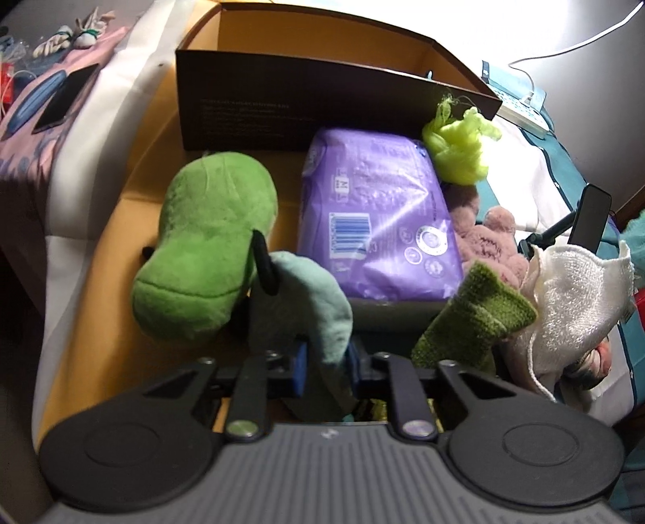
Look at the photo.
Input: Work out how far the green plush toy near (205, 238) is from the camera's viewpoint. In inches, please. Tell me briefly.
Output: Somewhere near 5.6 inches.
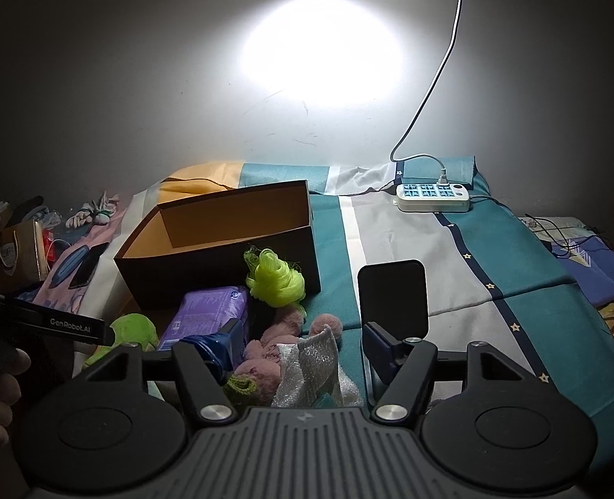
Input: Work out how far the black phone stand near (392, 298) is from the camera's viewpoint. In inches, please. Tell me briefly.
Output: Somewhere near 11.5 inches.
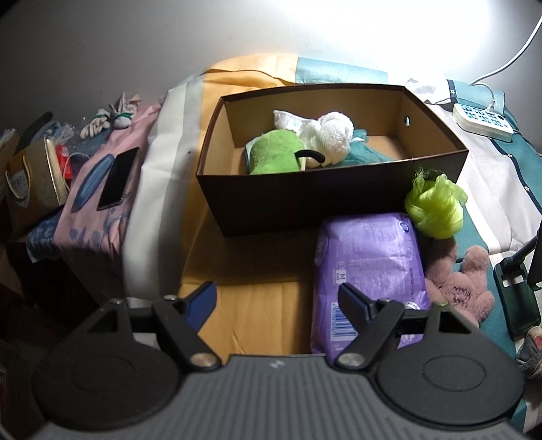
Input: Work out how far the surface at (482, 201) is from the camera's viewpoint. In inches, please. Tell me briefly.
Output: Somewhere near 12.3 inches.
